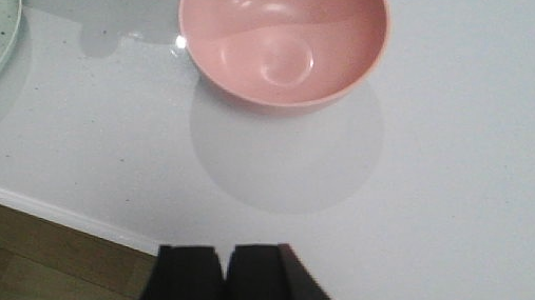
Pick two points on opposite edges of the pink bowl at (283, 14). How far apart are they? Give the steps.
Actual span ~ 13.5 cm
Opposite edges: (179, 20), (387, 20)
Span in the image = 387 - 179 = 208 px
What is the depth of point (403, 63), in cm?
38.7
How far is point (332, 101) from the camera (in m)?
0.32
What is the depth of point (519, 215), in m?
0.34
